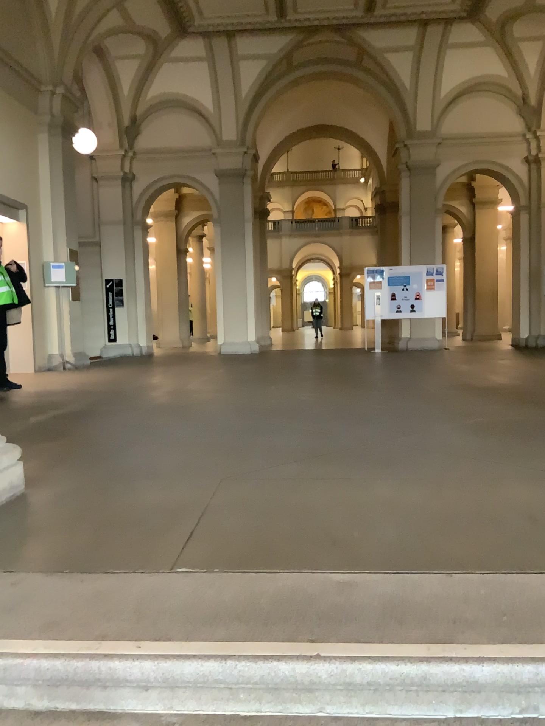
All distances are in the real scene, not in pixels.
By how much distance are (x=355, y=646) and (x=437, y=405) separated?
11.2ft

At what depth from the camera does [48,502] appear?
2416 mm

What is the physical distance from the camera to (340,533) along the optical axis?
2.01 m

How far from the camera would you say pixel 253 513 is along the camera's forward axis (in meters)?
2.24

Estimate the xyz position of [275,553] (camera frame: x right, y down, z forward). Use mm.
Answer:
(12, 604, 1844)

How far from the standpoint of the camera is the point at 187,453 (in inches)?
128

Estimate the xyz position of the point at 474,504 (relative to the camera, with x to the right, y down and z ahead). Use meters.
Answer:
(0.76, 0.56, 2.26)

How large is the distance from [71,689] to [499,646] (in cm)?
96

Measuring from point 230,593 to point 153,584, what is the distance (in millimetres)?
218

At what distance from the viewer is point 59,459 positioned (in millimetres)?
3158

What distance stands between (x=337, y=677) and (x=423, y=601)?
0.33 metres

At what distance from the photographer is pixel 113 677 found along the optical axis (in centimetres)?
134

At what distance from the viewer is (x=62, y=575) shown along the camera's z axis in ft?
5.59

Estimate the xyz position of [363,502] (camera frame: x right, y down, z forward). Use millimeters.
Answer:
(357, 571, 2348)

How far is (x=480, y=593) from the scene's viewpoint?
5.09ft

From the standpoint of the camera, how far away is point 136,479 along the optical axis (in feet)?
9.01

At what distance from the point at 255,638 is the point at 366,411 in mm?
3144
